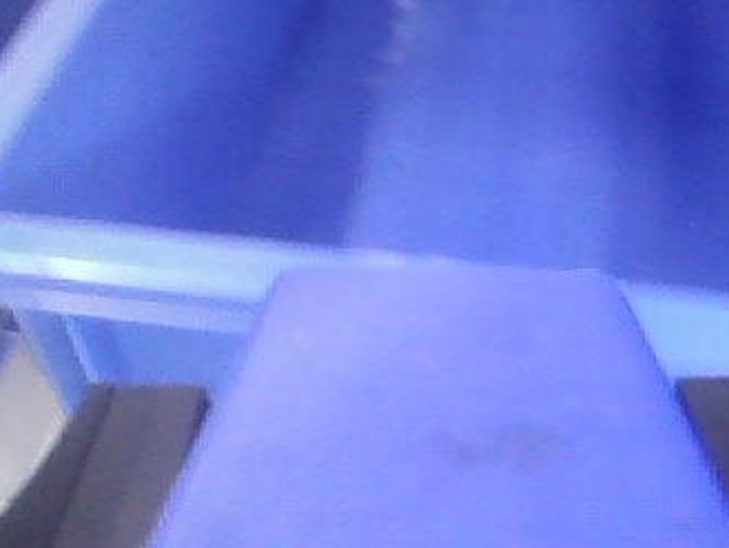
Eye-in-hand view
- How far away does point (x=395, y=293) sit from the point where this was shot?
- About 0.113m
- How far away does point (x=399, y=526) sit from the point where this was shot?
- About 0.076m
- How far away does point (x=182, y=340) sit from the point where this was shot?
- About 0.333m
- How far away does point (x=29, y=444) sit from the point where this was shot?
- About 0.439m
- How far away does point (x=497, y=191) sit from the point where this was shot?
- About 0.539m
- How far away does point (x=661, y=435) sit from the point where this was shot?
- About 0.087m
